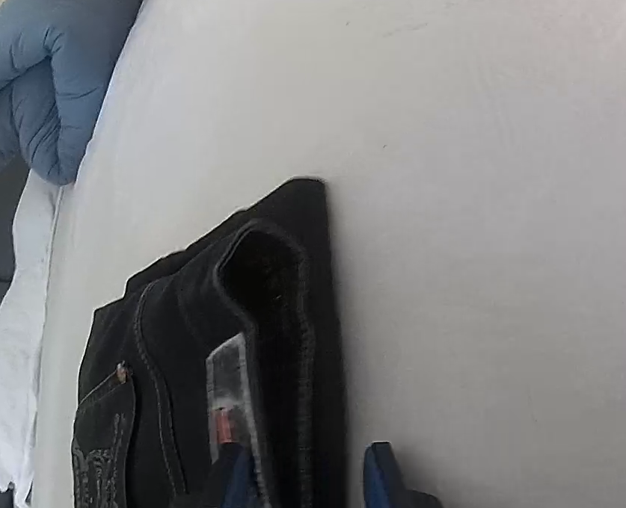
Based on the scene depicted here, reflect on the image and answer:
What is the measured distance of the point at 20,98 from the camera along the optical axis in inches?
36.35

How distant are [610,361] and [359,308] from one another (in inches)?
3.43

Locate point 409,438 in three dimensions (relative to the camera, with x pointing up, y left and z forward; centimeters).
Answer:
(-5.4, -2.9, 12.8)

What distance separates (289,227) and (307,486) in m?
0.094

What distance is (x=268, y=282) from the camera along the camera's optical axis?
170 millimetres

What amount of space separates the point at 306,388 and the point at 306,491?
0.110 ft

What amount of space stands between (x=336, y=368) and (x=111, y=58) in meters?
1.040

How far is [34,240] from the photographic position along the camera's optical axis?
1336mm

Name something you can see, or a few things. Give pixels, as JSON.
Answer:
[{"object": "jeans", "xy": [258, 337]}]

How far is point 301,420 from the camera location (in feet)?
0.469

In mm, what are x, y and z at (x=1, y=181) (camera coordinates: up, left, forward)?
(374, 1305, 1659)

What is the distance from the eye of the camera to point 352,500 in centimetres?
13.6

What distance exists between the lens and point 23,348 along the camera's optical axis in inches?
45.18

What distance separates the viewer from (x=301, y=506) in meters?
0.130

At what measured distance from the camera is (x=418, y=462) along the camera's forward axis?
0.123m
